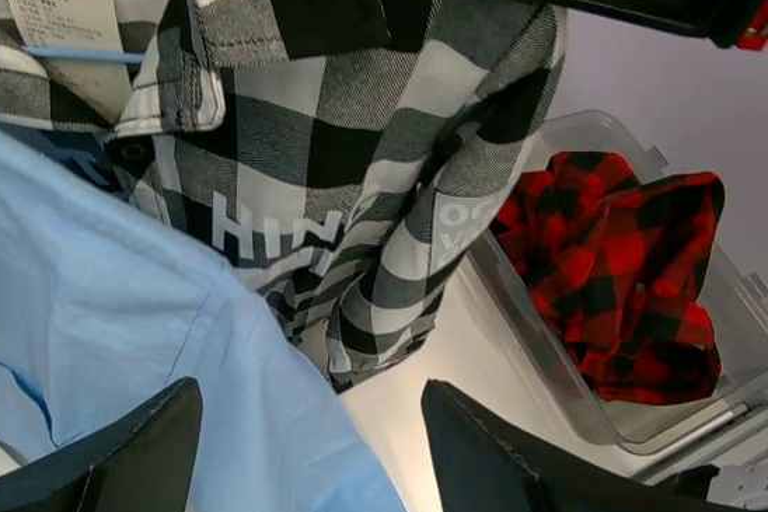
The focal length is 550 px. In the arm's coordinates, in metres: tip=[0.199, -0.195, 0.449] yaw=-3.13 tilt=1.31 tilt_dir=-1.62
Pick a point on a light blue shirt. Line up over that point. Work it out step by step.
Light blue shirt: pixel (49, 309)
Where the gripper would land: (253, 490)
Error right in the image ≈ -0.100 m
Error up in the image ≈ 0.059 m
Image right, in the arm's axes = (cos(yaw), sin(yaw)) = (cos(-3.13), sin(-3.13)) = (-1.000, -0.012)
Image up, in the arm's axes = (-sin(yaw), cos(yaw)) = (0.012, -1.000)
Move = error right × image right + error up × image up = -0.100 × (-1.000, -0.012) + 0.059 × (0.012, -1.000) = (0.101, -0.058) m
Goal = tip + move = (0.199, -0.195) + (0.101, -0.058) = (0.300, -0.253) m
Length of the move = √(0.101² + (-0.058)²) = 0.116 m
Lined up already (within 0.02 m)? 0.116 ≥ 0.02, so no
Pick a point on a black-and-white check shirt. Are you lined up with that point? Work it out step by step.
Black-and-white check shirt: pixel (334, 133)
Where the gripper would land: (253, 490)
Error right in the image ≈ 0.012 m
Error up in the image ≈ 0.125 m
Image right, in the arm's axes = (cos(yaw), sin(yaw)) = (cos(-3.13), sin(-3.13)) = (-1.000, -0.012)
Image up, in the arm's axes = (-sin(yaw), cos(yaw)) = (0.012, -1.000)
Move = error right × image right + error up × image up = 0.012 × (-1.000, -0.012) + 0.125 × (0.012, -1.000) = (-0.011, -0.125) m
Goal = tip + move = (0.199, -0.195) + (-0.011, -0.125) = (0.188, -0.320) m
Length of the move = √((-0.011)² + (-0.125)²) = 0.125 m
Lined up (within 0.02 m)? 0.125 ≥ 0.02, so no
